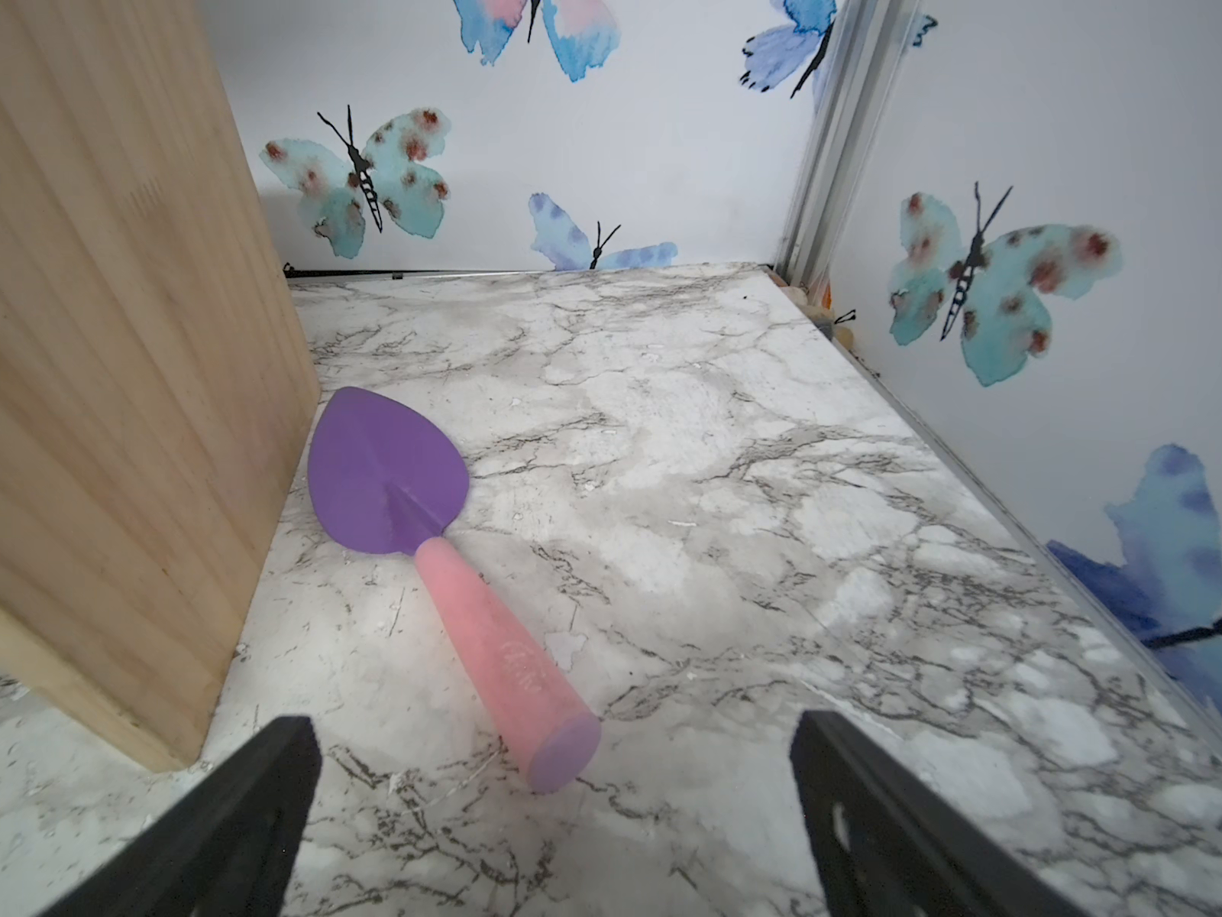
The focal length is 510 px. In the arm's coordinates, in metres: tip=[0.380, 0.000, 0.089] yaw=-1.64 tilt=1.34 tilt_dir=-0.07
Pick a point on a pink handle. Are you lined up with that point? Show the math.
Pink handle: pixel (549, 727)
Where the gripper would land if lowered vertically: (537, 879)
Offset right in the picture ≈ 0.003 m
Offset up in the picture ≈ 0.023 m
Picture right, in the arm's axes = (cos(yaw), sin(yaw)) = (cos(-1.64), sin(-1.64)) = (-0.069, -0.998)
Picture up, in the arm's axes = (-sin(yaw), cos(yaw)) = (0.998, -0.069)
Move = offset right × picture right + offset up × picture up = 0.003 × (-0.069, -0.998) + 0.023 × (0.998, -0.069) = (0.023, -0.005) m
Goal = tip + move = (0.380, 0.000) + (0.023, -0.005) = (0.403, -0.005) m
Length of the move = √(0.023² + (-0.005)²) = 0.024 m
Lined up (within 0.02 m)? 0.024 ≥ 0.02, so no
